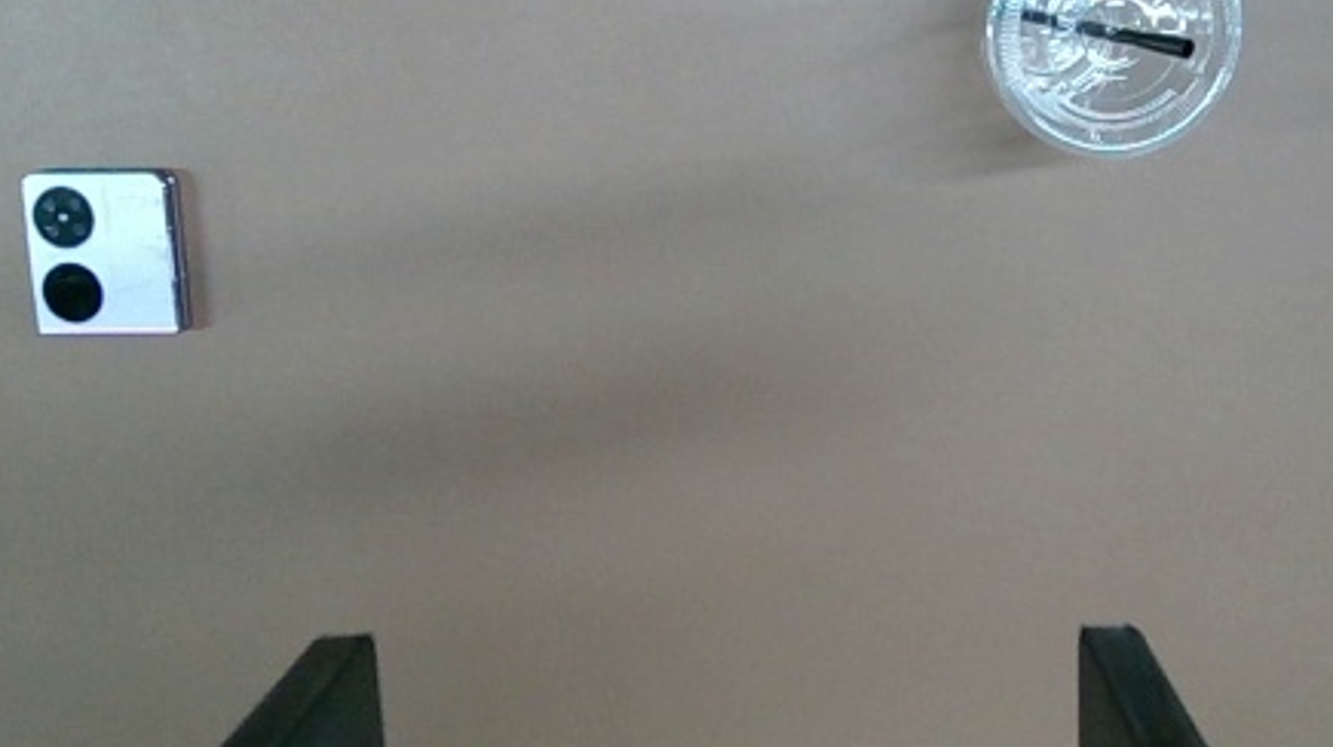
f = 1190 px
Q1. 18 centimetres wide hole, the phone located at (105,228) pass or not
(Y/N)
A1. Y.

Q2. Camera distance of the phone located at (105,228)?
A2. About 60.6 centimetres.

